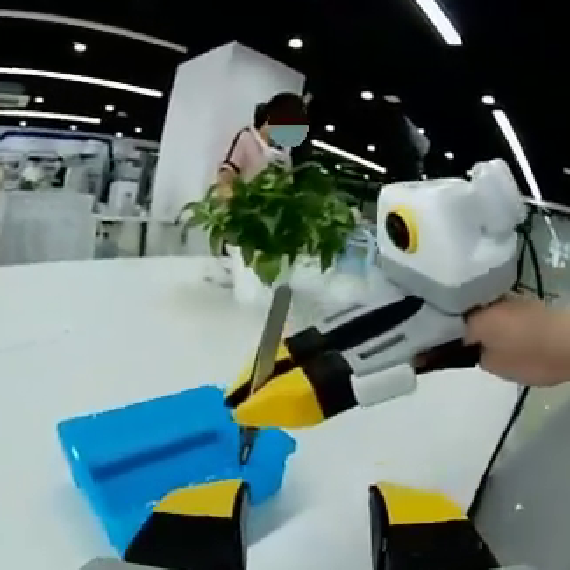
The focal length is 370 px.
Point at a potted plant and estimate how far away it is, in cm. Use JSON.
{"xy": [276, 218], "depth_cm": 71.2}
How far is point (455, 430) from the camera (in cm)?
44.3
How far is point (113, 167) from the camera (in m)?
4.194
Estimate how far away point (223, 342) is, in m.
0.602
